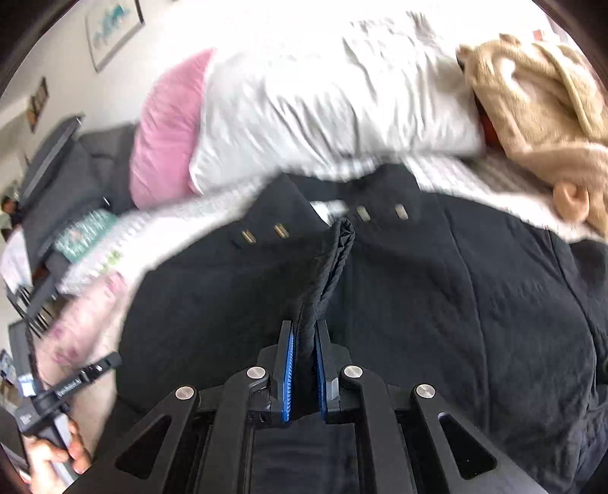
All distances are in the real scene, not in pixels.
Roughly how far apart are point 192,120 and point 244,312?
626mm

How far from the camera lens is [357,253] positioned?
0.717 ft

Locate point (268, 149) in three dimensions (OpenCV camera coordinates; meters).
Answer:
(-0.076, -0.243, 0.453)

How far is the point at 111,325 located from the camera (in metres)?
0.305

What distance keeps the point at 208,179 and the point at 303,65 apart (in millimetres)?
342

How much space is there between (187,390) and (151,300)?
0.252 metres

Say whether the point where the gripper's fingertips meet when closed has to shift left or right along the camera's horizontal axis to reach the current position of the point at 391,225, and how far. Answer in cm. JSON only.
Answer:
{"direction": "right", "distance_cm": 9.0}

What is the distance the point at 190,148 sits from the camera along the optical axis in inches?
22.10

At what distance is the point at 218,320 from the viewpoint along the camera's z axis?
20.1cm

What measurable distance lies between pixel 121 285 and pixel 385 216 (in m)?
0.433

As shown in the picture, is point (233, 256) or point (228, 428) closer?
point (228, 428)

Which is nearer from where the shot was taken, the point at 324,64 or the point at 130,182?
the point at 324,64

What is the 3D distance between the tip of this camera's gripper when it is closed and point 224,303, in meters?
0.114

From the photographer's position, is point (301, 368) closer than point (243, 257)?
Yes

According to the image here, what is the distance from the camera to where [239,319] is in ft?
0.637

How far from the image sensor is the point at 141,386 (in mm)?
169

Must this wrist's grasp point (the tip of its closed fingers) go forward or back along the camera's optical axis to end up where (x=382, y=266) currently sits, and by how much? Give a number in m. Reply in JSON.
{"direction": "forward", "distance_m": 0.074}

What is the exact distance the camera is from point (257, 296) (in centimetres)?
20.6

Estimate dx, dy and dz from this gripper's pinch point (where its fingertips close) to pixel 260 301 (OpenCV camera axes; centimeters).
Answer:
(-3.9, -0.3, 7.0)

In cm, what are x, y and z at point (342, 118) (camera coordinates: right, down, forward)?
(7.7, -29.7, 41.1)

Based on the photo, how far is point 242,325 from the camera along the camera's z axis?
18.9cm

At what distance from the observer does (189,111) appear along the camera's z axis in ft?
1.691

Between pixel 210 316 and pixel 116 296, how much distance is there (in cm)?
27.3

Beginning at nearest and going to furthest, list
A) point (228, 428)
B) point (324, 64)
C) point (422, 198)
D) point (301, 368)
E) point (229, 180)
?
point (228, 428) → point (301, 368) → point (422, 198) → point (324, 64) → point (229, 180)

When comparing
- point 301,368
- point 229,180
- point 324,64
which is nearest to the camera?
point 301,368

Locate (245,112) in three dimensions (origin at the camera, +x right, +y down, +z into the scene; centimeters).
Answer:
(-12.4, -31.5, 40.4)

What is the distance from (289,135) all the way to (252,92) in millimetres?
132
